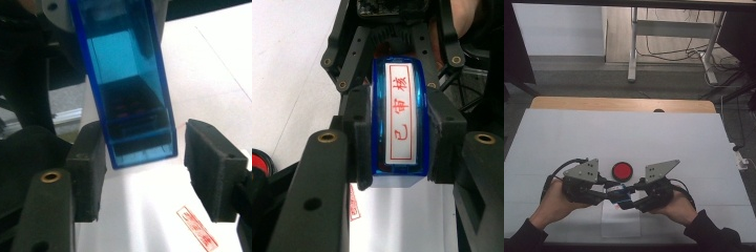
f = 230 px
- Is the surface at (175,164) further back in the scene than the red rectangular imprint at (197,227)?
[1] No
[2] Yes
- 2
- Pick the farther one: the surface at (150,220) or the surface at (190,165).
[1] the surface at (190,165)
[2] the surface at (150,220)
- 2
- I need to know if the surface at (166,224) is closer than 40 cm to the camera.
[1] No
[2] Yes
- 2
